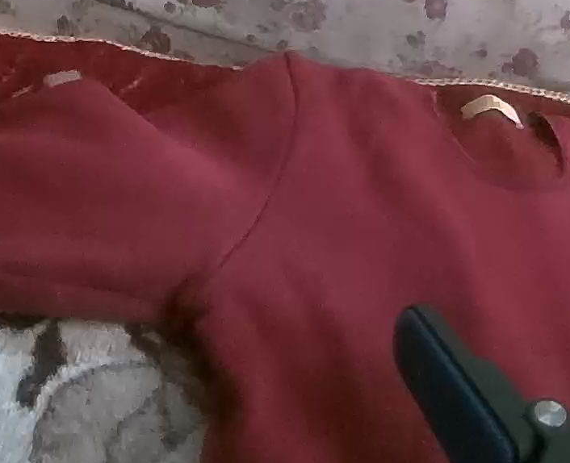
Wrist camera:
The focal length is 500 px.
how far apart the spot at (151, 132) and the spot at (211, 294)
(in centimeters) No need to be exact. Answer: 10
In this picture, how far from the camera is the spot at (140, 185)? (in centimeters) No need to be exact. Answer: 20
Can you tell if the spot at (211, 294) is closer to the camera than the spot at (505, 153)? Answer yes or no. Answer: Yes.
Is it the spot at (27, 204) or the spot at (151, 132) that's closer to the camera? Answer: spot at (27, 204)
